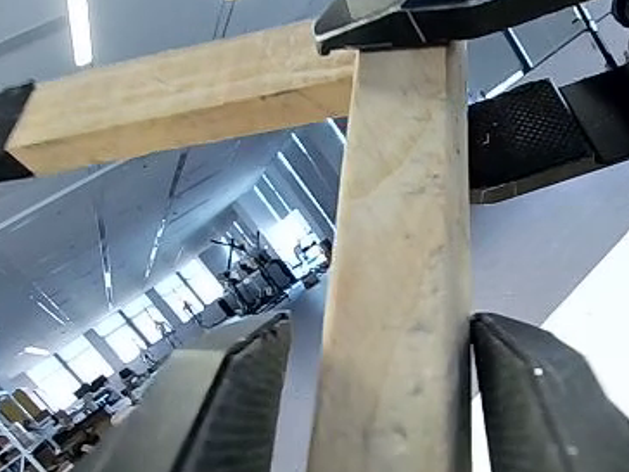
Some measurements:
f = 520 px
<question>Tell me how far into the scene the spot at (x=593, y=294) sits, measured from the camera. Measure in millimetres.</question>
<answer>544 millimetres.</answer>
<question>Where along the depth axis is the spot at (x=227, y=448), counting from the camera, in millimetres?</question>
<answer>71 millimetres.</answer>
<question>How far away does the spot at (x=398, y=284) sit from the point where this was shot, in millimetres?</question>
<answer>88 millimetres.</answer>
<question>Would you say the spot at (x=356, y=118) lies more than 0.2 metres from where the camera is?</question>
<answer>No.</answer>
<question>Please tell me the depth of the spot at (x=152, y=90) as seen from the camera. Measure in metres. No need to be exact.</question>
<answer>0.16 metres.</answer>
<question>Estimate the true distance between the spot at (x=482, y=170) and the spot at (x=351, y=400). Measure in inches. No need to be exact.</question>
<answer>3 inches.</answer>
